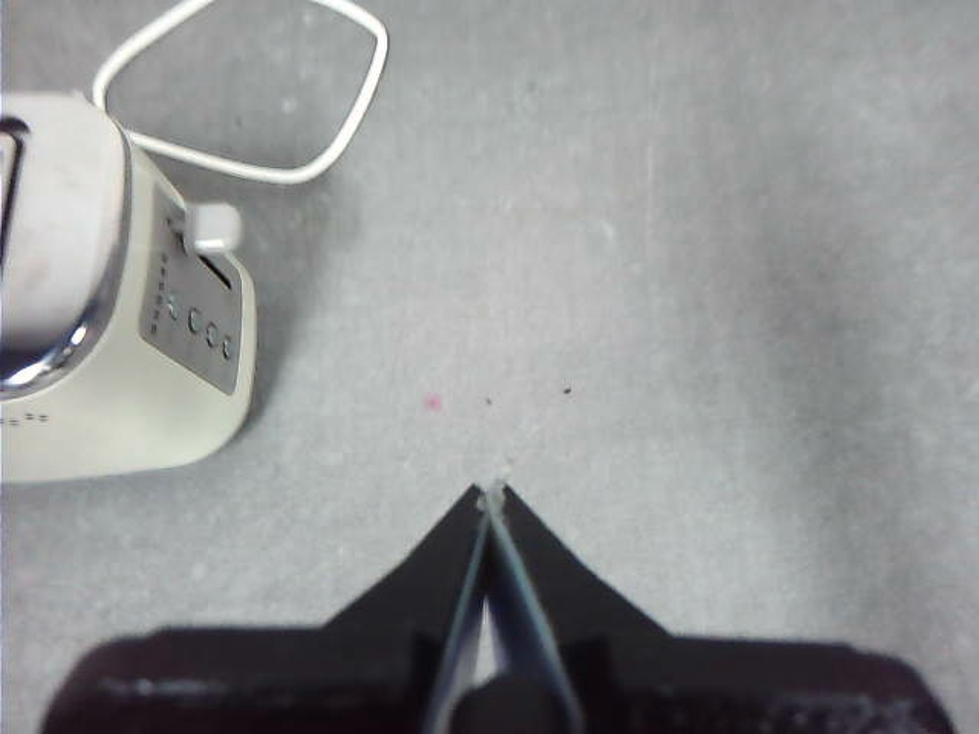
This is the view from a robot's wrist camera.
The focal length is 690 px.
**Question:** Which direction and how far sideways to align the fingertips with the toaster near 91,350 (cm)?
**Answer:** Left 17.0 cm

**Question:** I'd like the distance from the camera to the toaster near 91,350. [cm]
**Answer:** 28.8 cm

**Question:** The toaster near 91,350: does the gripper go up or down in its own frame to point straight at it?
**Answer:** Down

